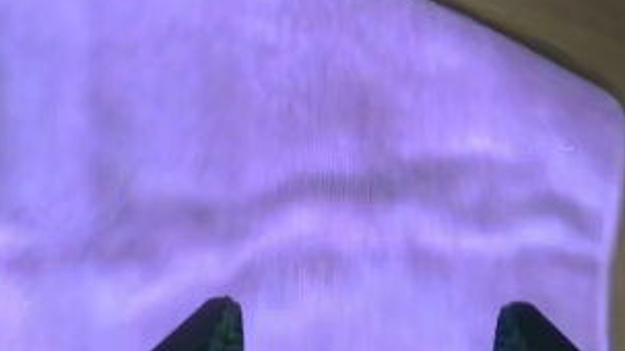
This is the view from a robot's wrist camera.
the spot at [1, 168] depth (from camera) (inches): 11
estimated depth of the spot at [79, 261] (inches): 12
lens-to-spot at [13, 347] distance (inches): 12
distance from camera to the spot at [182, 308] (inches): 12
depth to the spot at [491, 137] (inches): 12
